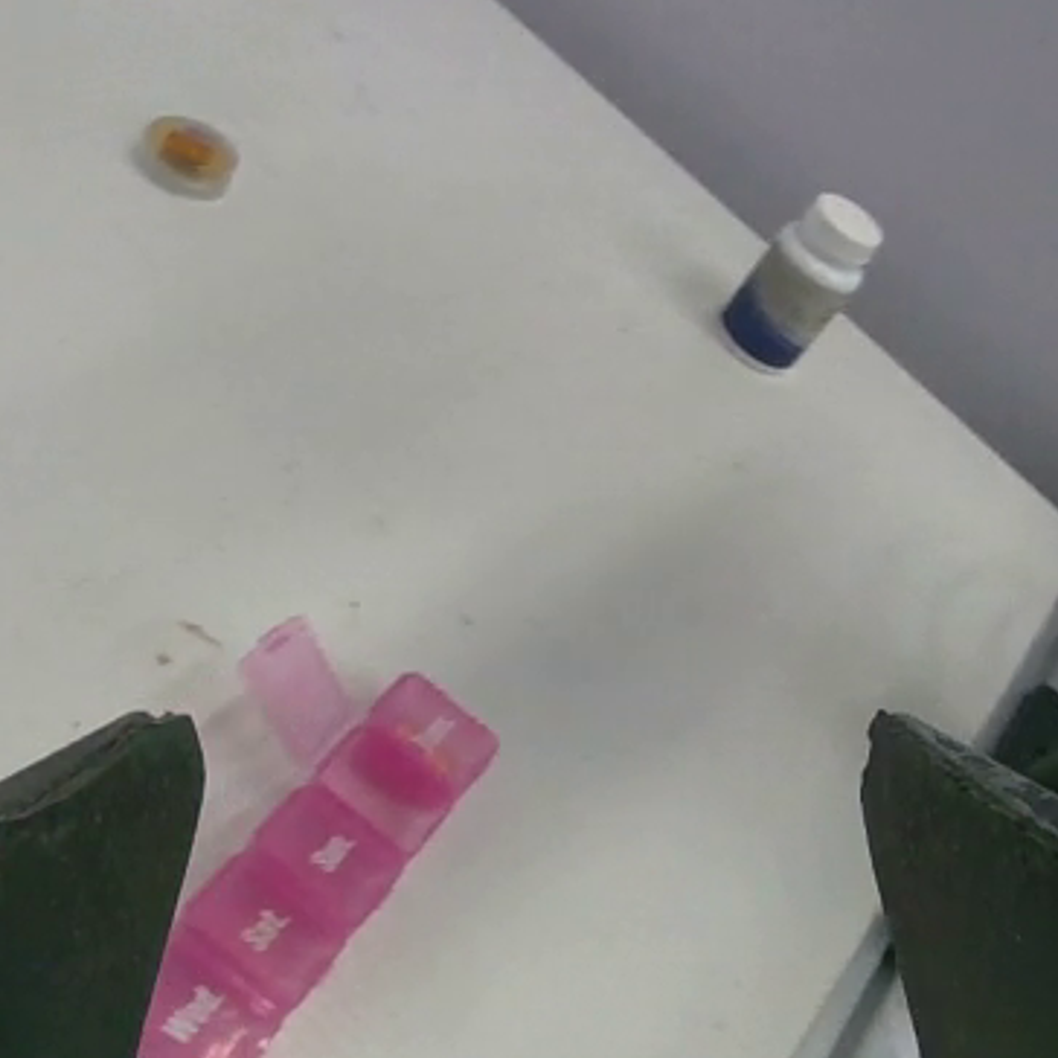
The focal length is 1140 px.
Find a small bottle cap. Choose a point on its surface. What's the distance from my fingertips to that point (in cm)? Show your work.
Where the fingertips would meet: at (525, 740), depth ≈ 14.9 cm
Small bottle cap: at (835, 228), depth ≈ 56.4 cm
Forward = object depth − fingertip depth = 56.4 − 14.9 = 41.5 cm
Right of the fingertips ≈ 15.4 cm
Down from the fingertips ≈ -20.3 cm
Total distance = √(forward² + right² + down²) = √(41.5² + 15.4² + (-20.3)²) = 48.7 cm
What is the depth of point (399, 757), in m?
0.35
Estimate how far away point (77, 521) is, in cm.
37.2
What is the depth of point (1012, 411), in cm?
72.0
